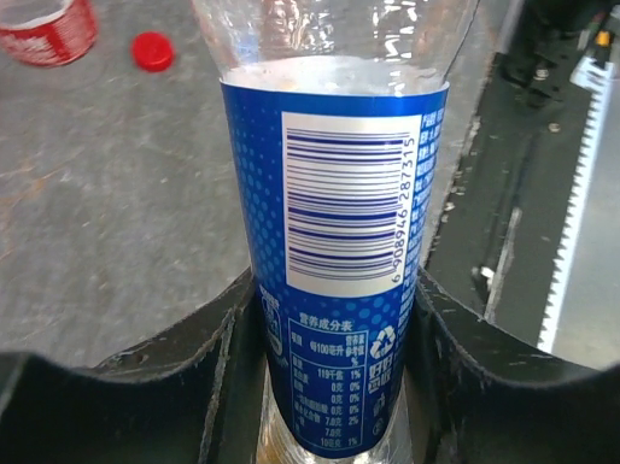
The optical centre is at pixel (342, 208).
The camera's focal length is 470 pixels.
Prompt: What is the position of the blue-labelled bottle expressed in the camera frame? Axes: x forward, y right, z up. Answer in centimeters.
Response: [8.3, -0.2, 3.3]

